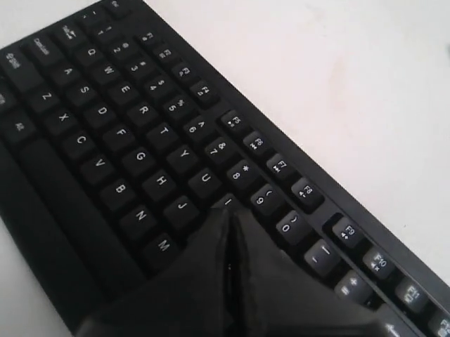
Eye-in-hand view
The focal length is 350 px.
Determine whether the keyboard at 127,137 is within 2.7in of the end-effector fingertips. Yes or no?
no
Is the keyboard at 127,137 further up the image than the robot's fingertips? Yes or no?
yes
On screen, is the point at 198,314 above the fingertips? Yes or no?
no
